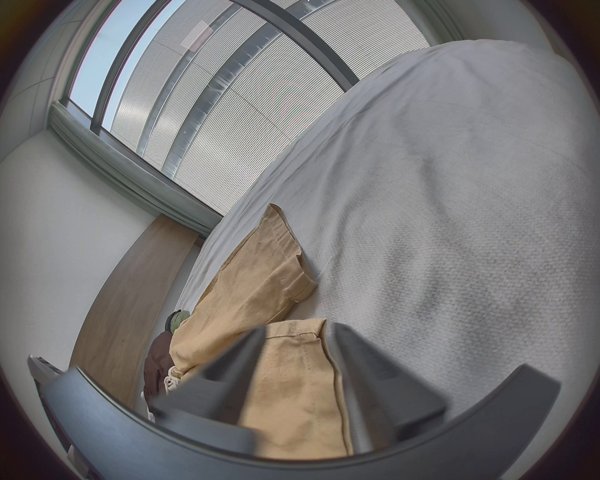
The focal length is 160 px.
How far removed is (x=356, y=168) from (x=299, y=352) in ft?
0.670

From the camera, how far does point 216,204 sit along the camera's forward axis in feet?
4.131

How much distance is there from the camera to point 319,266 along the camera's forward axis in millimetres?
146

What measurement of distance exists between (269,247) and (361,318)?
0.169 metres

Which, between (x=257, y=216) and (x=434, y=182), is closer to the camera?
(x=434, y=182)

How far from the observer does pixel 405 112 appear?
175 millimetres

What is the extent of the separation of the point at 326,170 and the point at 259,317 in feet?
0.777

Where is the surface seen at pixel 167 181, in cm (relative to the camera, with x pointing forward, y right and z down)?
(103.6, -105.9, -47.4)

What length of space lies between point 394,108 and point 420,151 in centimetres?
16.8

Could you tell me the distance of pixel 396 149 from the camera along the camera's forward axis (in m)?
0.152

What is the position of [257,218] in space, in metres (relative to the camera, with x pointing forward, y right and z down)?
(0.399, -0.106, -0.056)

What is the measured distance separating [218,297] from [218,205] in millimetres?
1186

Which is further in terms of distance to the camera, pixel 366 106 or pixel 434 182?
pixel 366 106

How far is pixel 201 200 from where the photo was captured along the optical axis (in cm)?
120.8

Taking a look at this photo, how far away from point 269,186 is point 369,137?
0.368 metres

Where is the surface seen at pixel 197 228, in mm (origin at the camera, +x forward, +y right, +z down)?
(1222, -859, -99)

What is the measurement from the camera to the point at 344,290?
115mm

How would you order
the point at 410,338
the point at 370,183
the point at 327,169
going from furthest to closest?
the point at 327,169 → the point at 370,183 → the point at 410,338

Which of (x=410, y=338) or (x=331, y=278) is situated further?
(x=331, y=278)

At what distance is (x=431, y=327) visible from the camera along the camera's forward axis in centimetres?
6.1

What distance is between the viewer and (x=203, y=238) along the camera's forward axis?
1308mm

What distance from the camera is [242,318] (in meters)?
0.135

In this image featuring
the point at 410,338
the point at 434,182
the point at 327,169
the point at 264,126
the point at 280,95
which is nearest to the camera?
the point at 410,338
